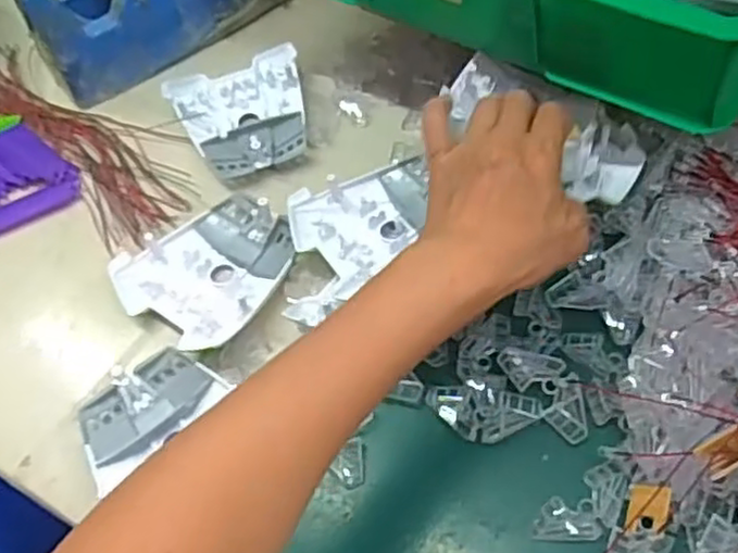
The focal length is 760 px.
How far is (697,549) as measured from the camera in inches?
14.82

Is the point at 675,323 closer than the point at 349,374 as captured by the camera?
No

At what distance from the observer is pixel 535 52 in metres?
0.444

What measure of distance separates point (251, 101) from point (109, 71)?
11.3 centimetres

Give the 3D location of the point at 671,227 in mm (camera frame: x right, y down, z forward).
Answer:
(183, -29, 444)

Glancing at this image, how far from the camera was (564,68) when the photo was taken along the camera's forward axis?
0.444 m

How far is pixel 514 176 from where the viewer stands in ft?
1.285

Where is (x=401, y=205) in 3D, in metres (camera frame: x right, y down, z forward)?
(0.023, -0.046, 0.503)

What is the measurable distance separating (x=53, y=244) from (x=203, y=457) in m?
0.325

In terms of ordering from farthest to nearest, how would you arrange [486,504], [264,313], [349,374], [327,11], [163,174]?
1. [327,11]
2. [163,174]
3. [264,313]
4. [486,504]
5. [349,374]

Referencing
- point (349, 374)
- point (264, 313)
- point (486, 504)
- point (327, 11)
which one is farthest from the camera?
point (327, 11)

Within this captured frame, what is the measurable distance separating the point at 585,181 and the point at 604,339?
100 mm

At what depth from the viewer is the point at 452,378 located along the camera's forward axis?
1.491 feet

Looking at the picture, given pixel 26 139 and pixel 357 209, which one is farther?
pixel 26 139

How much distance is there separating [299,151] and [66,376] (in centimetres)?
21.7

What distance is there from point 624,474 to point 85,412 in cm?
31.4

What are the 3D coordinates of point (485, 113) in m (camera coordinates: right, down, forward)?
(0.067, -0.093, 0.431)

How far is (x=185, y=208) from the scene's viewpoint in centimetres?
56.0

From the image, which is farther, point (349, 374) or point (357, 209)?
point (357, 209)

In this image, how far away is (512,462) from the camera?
427 millimetres

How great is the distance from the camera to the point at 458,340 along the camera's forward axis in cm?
46.7

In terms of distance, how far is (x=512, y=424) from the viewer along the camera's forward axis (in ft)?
1.420

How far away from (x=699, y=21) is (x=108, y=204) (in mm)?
414
